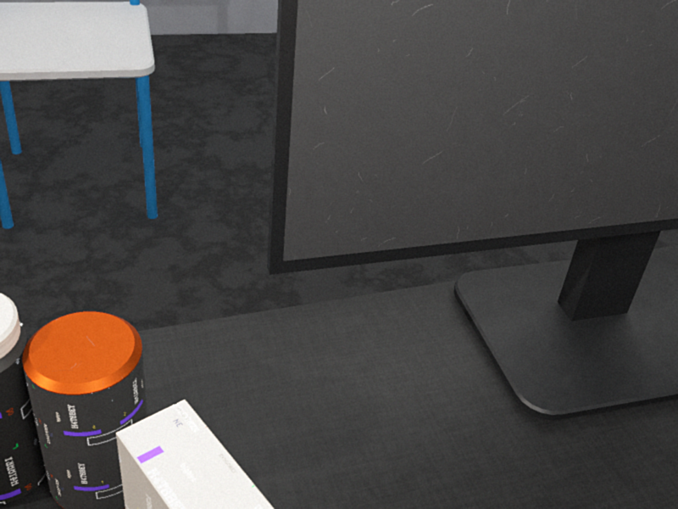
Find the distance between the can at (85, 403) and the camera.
450 mm.
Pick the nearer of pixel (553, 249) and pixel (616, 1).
Pixel (616, 1).
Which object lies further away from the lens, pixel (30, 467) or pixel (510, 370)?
Pixel (510, 370).
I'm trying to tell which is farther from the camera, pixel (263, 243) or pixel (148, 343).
Pixel (263, 243).
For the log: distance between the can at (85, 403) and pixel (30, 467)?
97 mm.
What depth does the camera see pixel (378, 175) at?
526 mm.
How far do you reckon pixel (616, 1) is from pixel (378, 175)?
178 mm.
